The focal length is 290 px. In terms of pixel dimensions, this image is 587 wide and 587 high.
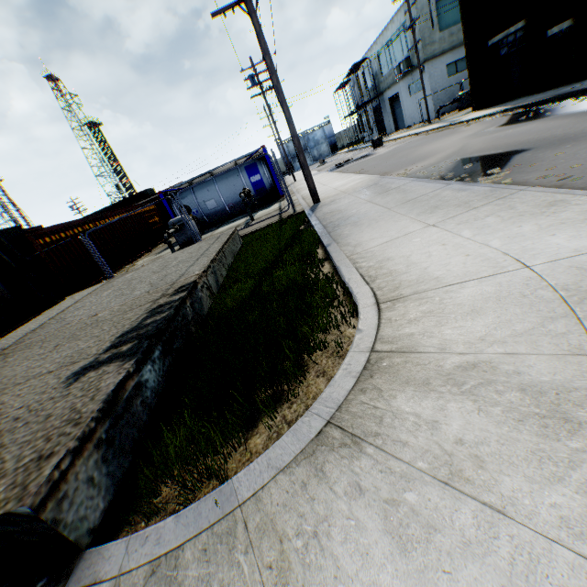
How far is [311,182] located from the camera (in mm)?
10219

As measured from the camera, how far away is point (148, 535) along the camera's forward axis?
1.74 m

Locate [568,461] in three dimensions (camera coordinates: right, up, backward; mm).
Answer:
(1204, -738, -1286)

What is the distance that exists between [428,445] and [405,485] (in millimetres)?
253

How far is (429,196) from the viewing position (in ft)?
18.9

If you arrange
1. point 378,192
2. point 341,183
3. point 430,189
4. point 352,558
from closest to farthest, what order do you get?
point 352,558 < point 430,189 < point 378,192 < point 341,183

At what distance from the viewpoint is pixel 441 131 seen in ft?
60.0

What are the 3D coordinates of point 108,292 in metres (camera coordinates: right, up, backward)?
(-4.62, 0.03, -7.34)

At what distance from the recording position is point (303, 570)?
4.29ft

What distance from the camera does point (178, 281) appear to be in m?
5.30

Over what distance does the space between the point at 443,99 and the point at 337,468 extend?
116 feet

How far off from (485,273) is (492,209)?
1.84m

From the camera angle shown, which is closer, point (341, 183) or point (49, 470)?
point (49, 470)

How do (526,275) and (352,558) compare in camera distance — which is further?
(526,275)

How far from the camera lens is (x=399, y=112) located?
35.7 meters

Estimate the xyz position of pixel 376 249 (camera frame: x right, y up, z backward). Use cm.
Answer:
(124, 67, -439)

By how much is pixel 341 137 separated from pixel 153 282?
63642mm

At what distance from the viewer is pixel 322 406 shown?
2094mm

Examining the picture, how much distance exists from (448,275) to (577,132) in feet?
22.4

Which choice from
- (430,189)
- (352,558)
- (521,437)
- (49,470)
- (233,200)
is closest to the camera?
(352,558)

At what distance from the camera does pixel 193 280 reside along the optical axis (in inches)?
193

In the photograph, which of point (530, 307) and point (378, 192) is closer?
point (530, 307)

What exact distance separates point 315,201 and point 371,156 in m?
14.2
